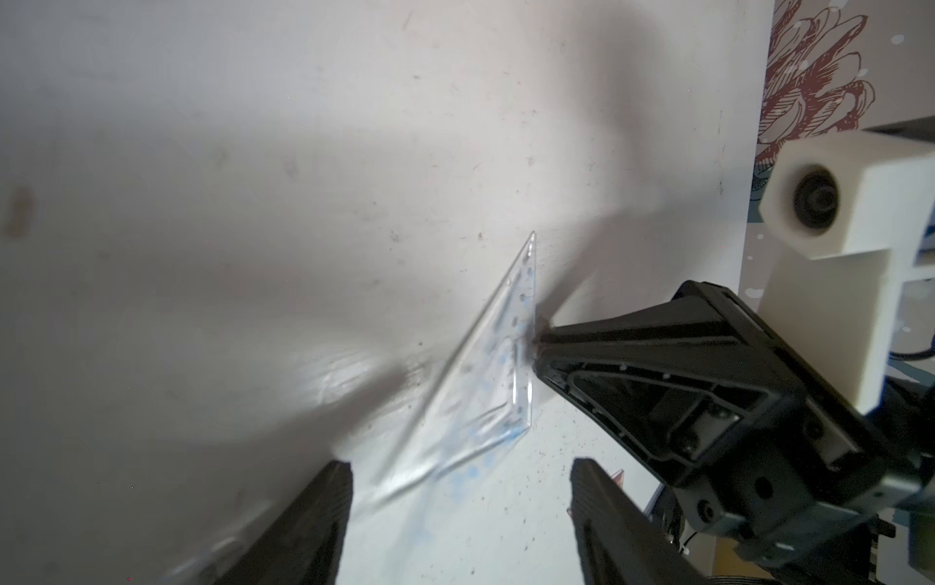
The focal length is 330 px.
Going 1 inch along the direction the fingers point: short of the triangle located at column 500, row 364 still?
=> Yep.
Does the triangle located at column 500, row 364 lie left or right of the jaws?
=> Right.
